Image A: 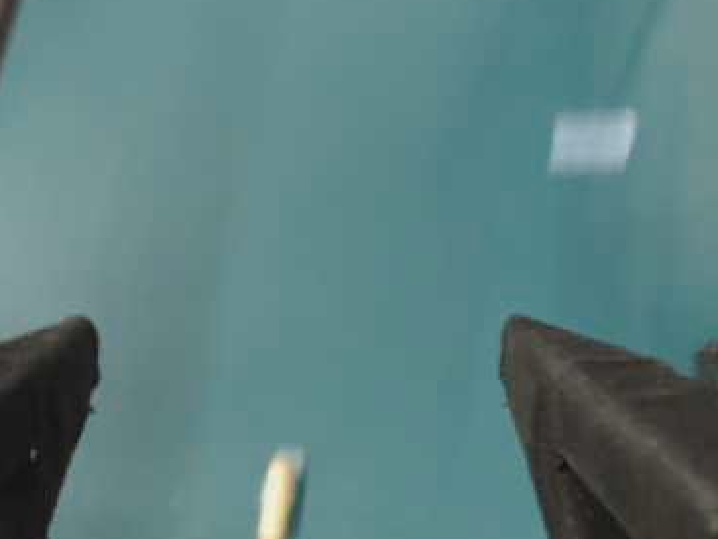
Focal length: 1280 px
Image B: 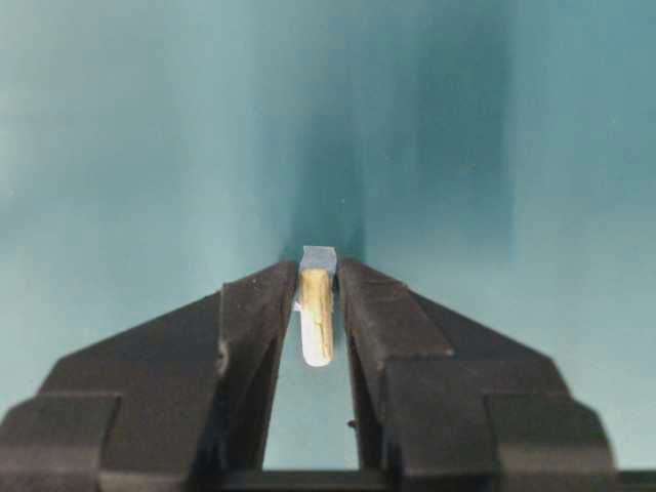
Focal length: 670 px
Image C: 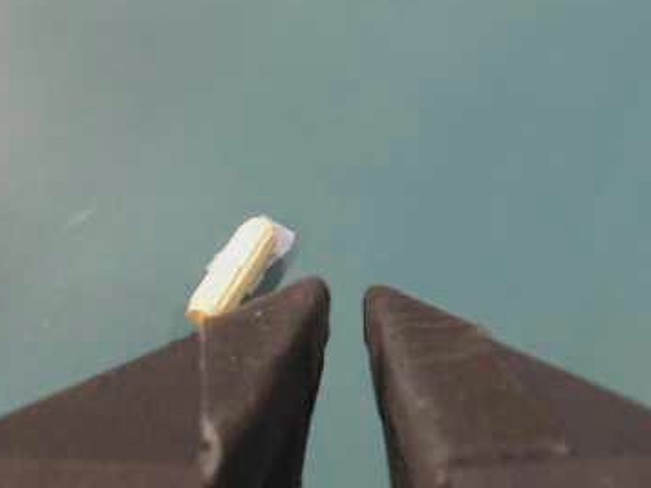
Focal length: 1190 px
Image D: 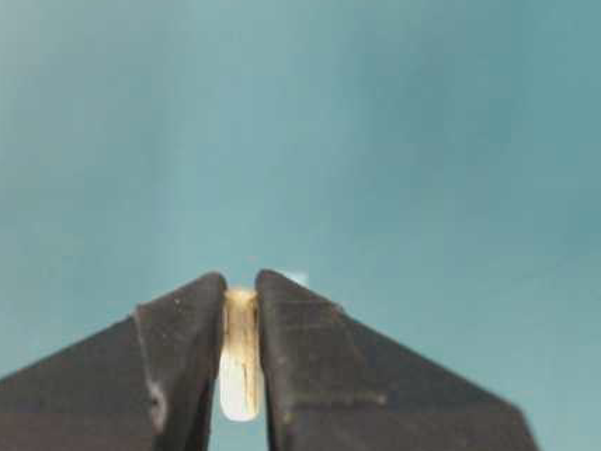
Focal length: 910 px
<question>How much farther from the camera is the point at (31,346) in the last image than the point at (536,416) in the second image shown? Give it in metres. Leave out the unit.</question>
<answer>0.171</answer>
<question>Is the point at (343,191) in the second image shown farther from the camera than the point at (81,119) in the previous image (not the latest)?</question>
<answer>No.</answer>
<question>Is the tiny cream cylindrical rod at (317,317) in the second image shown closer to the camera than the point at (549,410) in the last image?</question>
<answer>Yes.</answer>
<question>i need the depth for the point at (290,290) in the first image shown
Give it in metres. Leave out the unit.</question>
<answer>0.425</answer>
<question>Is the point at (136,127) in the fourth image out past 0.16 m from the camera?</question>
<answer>Yes.</answer>
